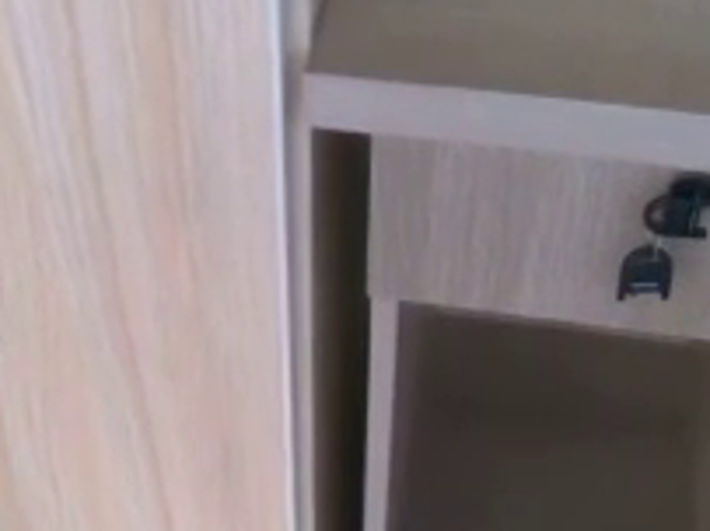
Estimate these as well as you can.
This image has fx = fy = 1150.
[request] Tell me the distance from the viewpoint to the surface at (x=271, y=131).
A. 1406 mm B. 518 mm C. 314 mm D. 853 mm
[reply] B.
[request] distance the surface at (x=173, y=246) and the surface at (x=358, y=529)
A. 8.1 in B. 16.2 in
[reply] B.
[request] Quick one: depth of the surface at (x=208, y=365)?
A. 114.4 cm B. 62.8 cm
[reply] B.
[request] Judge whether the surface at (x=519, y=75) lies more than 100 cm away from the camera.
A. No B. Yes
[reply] A.
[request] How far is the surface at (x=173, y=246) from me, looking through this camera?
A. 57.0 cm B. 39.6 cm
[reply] A.
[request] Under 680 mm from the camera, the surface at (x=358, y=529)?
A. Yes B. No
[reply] B.
